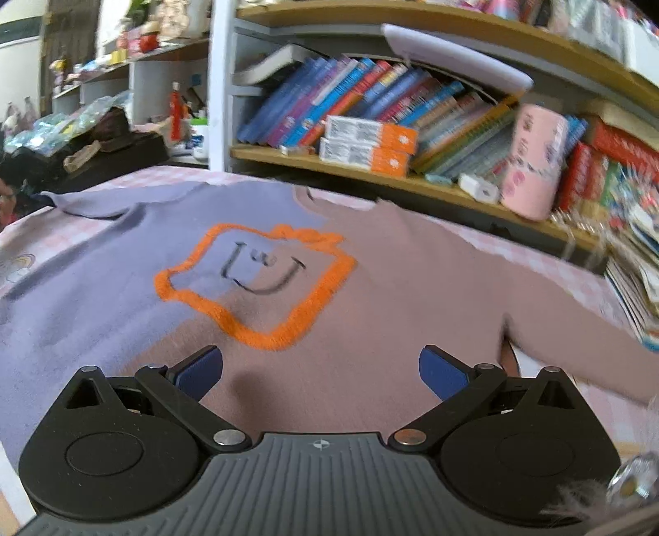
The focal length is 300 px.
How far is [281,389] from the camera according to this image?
0.155 metres

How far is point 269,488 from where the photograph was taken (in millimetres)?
42

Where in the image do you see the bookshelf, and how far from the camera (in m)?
[412, 120], 0.453 m

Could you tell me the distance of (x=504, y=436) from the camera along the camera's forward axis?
0.049 metres

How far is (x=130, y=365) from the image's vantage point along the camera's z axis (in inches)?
5.58

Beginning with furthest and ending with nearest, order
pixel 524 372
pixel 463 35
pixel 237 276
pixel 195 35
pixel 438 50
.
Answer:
pixel 195 35, pixel 463 35, pixel 438 50, pixel 237 276, pixel 524 372

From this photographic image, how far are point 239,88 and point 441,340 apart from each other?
56.5 centimetres

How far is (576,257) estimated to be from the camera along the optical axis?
35.7 centimetres

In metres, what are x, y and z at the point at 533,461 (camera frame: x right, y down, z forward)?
(0.042, 0.036, 0.040)

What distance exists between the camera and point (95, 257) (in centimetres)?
25.2

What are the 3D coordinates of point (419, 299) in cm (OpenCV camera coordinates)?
(8.0, 2.0, 23.3)

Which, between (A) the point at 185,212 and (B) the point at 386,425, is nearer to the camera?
(B) the point at 386,425

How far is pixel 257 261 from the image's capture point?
0.256 metres

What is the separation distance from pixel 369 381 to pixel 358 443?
0.115m

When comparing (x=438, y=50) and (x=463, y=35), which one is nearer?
(x=438, y=50)

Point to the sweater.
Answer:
[371,289]

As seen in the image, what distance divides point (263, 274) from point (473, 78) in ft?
1.417

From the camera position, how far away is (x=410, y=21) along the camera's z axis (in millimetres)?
361

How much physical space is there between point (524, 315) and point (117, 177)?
2.427 ft
